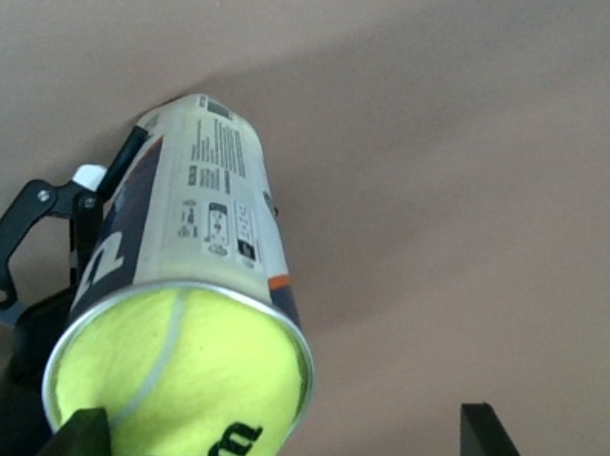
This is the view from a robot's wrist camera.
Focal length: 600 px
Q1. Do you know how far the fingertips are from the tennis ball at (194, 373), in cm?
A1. 3.0 centimetres

